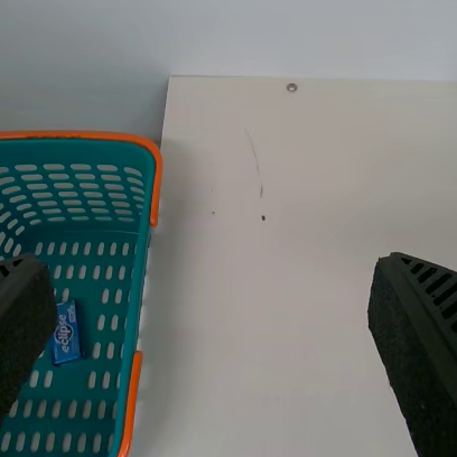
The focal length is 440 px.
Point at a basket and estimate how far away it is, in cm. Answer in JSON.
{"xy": [67, 197], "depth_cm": 58.8}
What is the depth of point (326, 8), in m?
0.517
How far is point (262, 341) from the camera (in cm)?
44.0
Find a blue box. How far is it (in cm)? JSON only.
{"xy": [65, 339], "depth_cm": 55.2}
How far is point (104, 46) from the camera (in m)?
0.559
